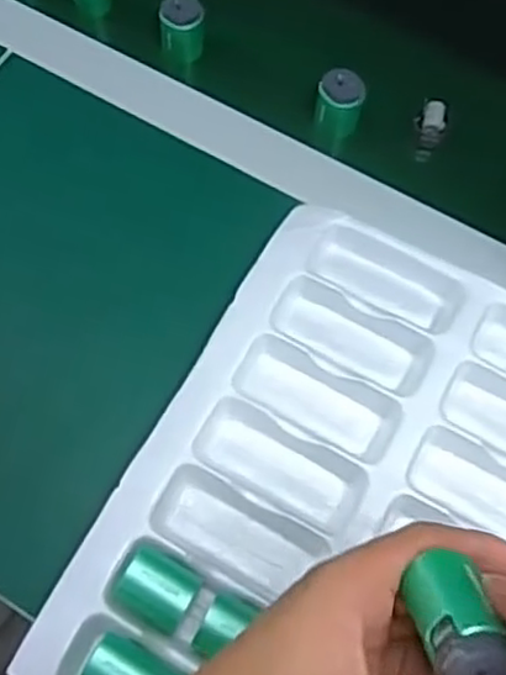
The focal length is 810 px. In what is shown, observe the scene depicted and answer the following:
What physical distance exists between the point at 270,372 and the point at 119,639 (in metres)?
0.17

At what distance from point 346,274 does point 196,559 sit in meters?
0.19

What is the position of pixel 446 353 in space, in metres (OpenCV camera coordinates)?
(0.109, 0.009, 0.467)

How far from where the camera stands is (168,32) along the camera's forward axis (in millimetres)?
557

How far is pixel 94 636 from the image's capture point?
1.330ft

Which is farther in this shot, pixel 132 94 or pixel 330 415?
pixel 132 94

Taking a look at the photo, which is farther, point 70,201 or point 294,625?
point 70,201

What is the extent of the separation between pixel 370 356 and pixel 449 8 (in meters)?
0.61

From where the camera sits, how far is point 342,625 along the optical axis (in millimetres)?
286

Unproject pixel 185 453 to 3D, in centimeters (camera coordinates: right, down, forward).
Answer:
(-3.7, 6.2, 44.0)

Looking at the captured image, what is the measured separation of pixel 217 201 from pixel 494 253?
180 mm

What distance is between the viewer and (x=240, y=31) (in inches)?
23.82

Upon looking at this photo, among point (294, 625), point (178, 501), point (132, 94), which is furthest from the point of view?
point (132, 94)

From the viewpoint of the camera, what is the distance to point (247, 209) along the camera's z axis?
534 millimetres

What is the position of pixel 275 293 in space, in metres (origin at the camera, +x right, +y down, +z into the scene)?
(0.013, -0.026, 0.477)

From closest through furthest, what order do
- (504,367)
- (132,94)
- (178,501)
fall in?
(178,501), (504,367), (132,94)

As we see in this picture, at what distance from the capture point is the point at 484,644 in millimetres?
277

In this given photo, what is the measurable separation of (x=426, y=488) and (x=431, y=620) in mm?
177

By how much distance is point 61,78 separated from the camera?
1.801ft

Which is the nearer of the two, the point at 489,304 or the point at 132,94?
the point at 489,304

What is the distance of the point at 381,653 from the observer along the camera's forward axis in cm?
32.8

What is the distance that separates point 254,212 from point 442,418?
181 mm

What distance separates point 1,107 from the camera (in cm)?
52.7
